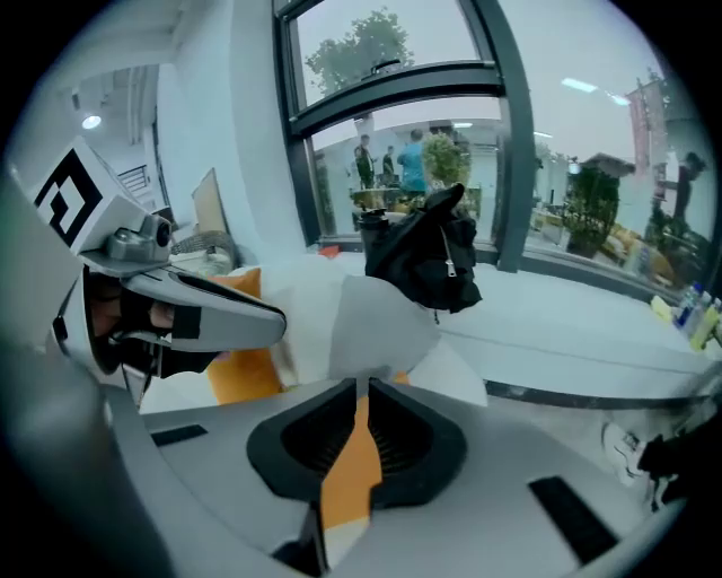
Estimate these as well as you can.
pixel column 448, row 237 distance from lens: 0.360 m
pixel column 424, row 272 z distance from camera: 0.335 m
nearer the camera, pixel column 292, row 219 or pixel column 476, row 327: pixel column 476, row 327
distance camera to pixel column 275, row 311: 0.130 m
